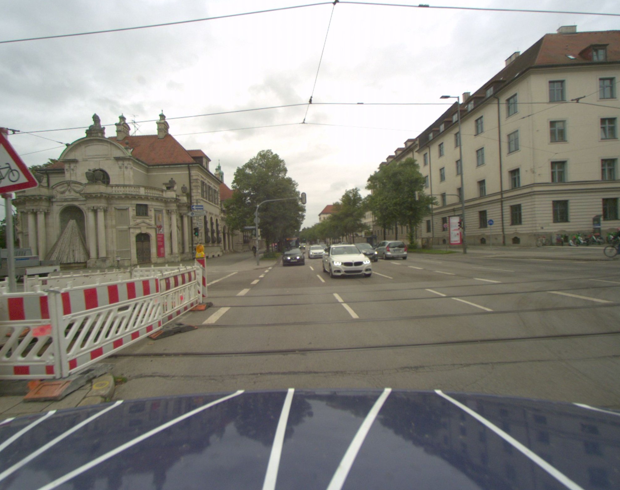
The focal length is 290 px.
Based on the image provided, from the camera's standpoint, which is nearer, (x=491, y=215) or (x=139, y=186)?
(x=139, y=186)

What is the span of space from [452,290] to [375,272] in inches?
253

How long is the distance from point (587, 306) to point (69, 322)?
10.2 metres

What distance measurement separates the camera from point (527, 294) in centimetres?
894

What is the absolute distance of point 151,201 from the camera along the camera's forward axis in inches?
1146

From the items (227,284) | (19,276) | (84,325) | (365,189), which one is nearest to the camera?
(84,325)

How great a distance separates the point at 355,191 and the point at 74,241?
62.6m

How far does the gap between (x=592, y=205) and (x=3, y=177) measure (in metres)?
43.2

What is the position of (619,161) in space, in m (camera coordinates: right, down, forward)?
(31.67, -8.62, 31.65)

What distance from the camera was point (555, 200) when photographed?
102ft

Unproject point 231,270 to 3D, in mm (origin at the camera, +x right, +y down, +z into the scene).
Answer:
(-6131, 1936, 21657)

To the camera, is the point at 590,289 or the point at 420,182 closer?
the point at 590,289

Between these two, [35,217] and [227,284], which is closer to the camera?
[227,284]

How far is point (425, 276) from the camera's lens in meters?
14.0

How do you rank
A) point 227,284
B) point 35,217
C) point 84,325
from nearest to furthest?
point 84,325
point 227,284
point 35,217

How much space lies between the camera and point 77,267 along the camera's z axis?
25562mm

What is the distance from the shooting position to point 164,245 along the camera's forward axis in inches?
1199

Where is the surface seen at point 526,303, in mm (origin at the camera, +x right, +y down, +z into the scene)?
(5573, 1503, 7810)

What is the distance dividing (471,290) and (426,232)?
48434 millimetres

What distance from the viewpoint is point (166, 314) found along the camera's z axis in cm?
542

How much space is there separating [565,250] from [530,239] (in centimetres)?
408

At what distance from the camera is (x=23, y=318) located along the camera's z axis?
280 cm

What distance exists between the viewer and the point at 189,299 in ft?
22.0
